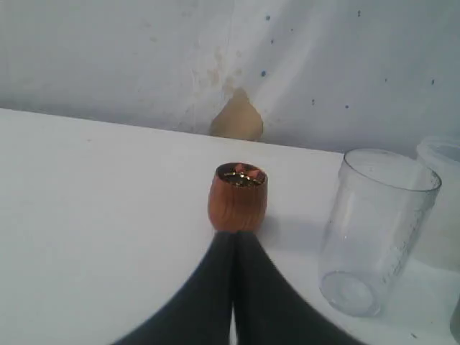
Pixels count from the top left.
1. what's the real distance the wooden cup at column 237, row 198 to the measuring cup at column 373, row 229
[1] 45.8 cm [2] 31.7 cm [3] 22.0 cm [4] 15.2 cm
[4]
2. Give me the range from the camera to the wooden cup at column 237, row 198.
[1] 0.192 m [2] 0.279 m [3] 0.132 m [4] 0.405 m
[4]
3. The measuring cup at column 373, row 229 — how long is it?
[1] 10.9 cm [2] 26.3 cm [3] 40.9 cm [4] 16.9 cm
[4]
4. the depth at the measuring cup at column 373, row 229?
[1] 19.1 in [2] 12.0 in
[2]
